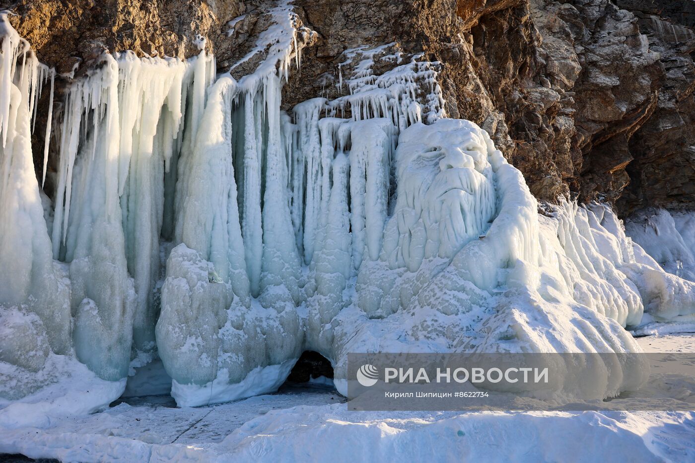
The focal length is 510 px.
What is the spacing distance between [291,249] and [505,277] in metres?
5.56

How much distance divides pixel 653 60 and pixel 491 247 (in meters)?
18.9

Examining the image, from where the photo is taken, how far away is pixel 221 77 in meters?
13.6

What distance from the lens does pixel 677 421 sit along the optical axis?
663 cm

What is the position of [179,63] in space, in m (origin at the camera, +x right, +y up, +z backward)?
(-4.16, 4.16, -12.55)

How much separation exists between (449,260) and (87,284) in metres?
8.10

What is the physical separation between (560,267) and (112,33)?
14.0 m

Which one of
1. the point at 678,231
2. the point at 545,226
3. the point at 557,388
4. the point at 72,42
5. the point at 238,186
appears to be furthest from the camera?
the point at 678,231

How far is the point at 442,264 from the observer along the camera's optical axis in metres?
11.7

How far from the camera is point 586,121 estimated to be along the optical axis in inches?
953

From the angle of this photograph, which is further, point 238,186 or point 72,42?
point 238,186

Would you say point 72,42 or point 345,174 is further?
point 345,174

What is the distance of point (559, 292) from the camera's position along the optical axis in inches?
440

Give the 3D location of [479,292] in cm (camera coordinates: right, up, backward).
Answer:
(284, -131, -1089)

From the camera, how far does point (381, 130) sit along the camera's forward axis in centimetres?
1420

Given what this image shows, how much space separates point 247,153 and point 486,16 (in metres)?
12.1

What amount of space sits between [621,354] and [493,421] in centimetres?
458

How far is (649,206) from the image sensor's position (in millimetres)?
27953

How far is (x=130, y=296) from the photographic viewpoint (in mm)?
11555

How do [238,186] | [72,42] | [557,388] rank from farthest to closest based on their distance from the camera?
1. [238,186]
2. [72,42]
3. [557,388]

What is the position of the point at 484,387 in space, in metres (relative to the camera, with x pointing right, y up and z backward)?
(2.56, -2.91, -9.44)

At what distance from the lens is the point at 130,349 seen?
11.5 metres
